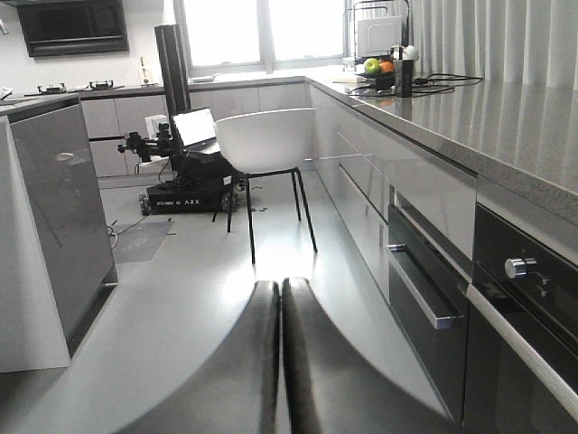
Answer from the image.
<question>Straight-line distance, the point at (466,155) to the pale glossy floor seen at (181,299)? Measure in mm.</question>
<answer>1538 millimeters.</answer>
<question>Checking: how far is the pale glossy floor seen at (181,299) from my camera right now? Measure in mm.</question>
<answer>2072 millimeters.</answer>
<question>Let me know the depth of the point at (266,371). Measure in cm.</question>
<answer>7.5 centimeters.</answer>
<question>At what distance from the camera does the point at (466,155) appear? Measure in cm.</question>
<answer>89.4 centimeters.</answer>
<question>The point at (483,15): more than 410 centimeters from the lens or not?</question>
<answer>No.</answer>
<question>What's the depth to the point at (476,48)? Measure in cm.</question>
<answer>210.3 centimeters.</answer>
